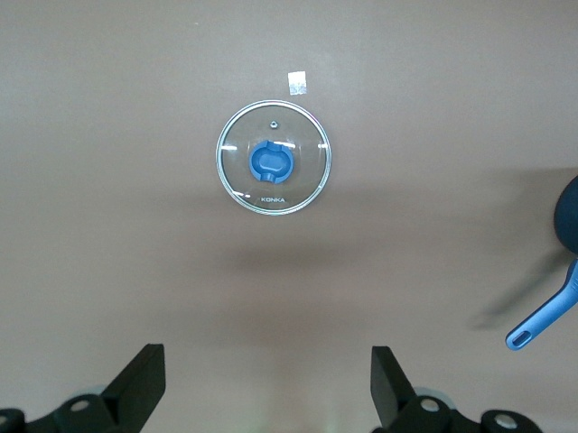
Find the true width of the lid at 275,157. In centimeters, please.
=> 17.0 cm.
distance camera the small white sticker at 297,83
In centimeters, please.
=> 49.9 cm.
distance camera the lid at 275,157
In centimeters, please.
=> 48.3 cm.
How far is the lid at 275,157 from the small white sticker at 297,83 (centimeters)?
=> 11.5 cm.
